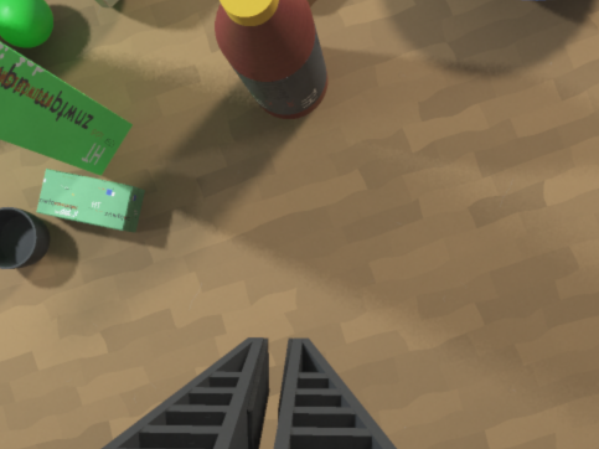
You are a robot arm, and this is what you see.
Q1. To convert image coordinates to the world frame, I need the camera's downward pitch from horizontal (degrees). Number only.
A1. 82

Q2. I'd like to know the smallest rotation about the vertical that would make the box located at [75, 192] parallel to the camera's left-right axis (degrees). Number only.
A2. 12

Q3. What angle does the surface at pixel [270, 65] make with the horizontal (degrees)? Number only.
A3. 64

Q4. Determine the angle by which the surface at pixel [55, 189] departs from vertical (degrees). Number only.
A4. 90

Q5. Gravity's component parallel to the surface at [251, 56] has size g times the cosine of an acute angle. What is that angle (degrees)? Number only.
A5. 26

